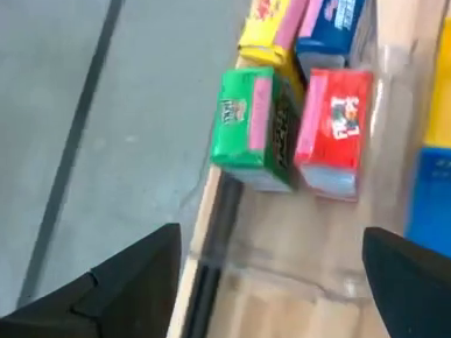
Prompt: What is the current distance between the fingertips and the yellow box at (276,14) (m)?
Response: It measures 0.217 m.

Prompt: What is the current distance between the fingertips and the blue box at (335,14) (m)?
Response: It measures 0.207 m.

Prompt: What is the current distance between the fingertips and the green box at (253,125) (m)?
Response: It measures 0.167 m.

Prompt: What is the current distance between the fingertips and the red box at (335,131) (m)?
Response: It measures 0.154 m.

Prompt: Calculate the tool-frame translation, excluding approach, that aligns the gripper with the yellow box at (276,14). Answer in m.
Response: Shift 0.017 m right and 0.072 m up.

